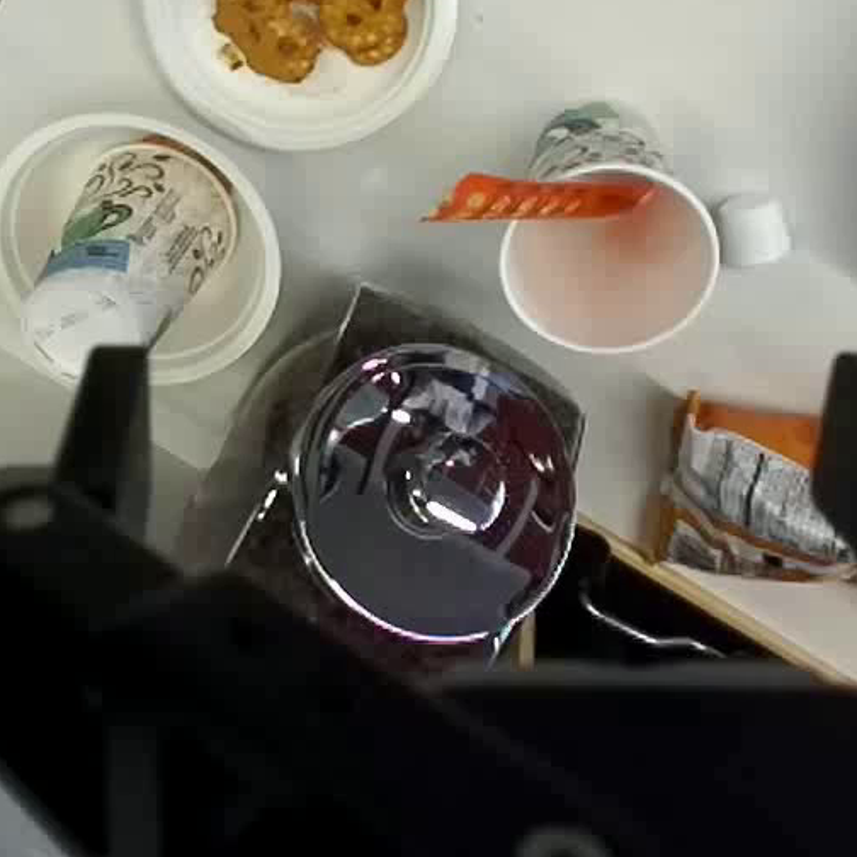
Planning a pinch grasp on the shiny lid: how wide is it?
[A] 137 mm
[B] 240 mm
[A]
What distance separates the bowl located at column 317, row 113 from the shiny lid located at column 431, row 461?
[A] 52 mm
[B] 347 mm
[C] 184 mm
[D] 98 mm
[C]
